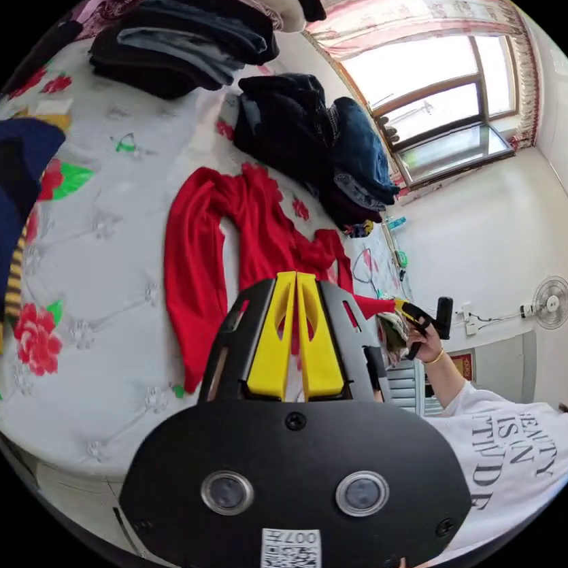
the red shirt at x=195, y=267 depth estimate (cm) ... 30.1
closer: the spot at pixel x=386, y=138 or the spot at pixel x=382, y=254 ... spot at pixel x=382, y=254
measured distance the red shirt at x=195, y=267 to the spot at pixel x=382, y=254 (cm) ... 154.3
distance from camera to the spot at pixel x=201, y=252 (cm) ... 31.6
